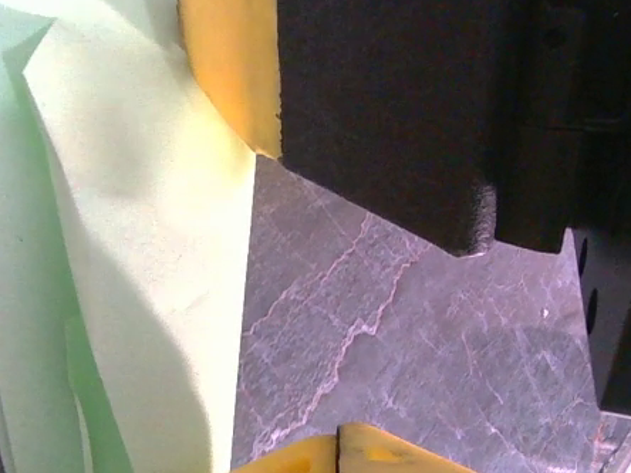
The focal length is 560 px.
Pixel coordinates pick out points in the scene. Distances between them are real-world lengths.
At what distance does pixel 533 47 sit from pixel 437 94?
0.01 meters

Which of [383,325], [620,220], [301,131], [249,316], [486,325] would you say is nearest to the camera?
[620,220]

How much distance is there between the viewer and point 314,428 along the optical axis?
12.4 cm

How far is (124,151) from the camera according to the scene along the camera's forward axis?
0.325ft

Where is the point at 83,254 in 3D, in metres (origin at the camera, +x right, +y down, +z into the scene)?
(-0.038, 0.003, 0.092)

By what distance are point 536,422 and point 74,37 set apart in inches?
7.01

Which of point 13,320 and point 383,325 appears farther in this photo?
point 383,325

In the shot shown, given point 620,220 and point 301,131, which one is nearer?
point 620,220

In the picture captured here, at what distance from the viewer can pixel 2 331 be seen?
0.282ft

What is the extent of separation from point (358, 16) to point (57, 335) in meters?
0.07

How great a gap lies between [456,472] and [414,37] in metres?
0.06

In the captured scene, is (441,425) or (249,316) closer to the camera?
(249,316)

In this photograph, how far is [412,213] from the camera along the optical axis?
83 millimetres

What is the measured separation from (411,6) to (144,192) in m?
0.06

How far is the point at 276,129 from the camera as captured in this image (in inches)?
3.45

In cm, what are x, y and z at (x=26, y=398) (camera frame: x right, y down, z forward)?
(-4.4, 2.5, 8.7)

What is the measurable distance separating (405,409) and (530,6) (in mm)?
106

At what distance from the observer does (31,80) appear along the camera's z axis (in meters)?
0.09

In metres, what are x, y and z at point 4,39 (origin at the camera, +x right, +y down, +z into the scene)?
(-0.049, -0.031, 0.091)

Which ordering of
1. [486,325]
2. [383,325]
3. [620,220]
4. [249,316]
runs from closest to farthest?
1. [620,220]
2. [249,316]
3. [383,325]
4. [486,325]

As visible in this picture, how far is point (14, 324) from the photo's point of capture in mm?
87

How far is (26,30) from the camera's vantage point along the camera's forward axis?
0.09m

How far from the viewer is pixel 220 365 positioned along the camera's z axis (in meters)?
0.11
